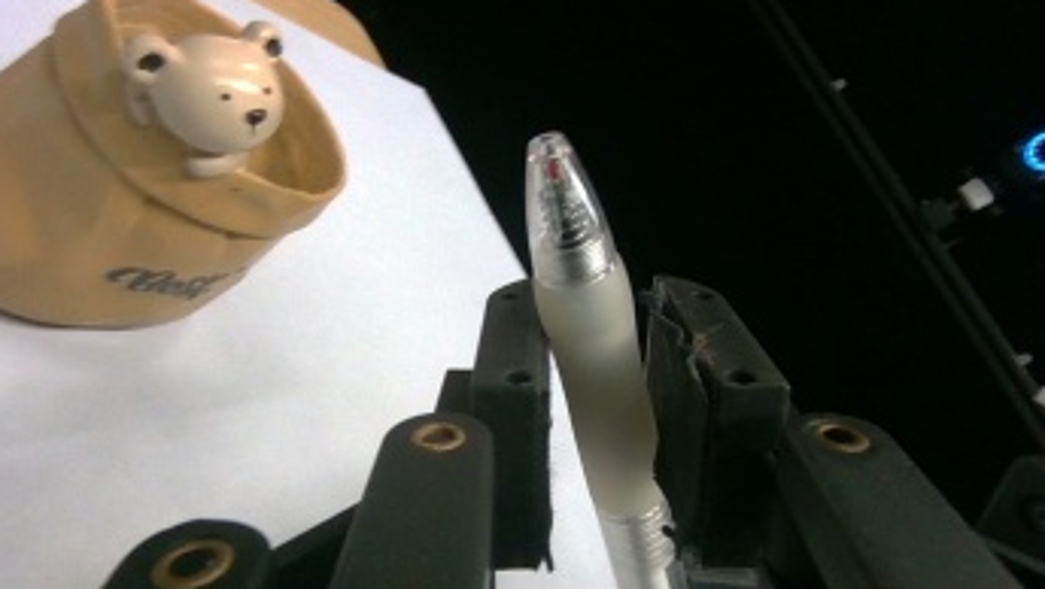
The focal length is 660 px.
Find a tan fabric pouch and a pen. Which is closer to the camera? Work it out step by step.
Tan fabric pouch: at (92, 241), depth ≈ 16.2 cm
Pen: at (584, 299), depth ≈ 8.6 cm
Comparison: 8.6 < 16.2
Closer to the camera: pen
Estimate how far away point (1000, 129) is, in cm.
95.2
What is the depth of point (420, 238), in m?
0.409
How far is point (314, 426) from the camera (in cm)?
25.0
